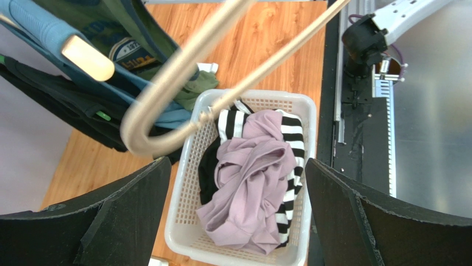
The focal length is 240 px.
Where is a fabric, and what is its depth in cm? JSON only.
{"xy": [256, 158], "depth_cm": 43.1}
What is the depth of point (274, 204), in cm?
44.9
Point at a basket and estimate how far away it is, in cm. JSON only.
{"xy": [189, 242], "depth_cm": 46.5}
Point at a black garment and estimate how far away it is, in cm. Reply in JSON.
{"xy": [71, 96], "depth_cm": 26.5}
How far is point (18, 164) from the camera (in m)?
0.585
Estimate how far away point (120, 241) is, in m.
0.087
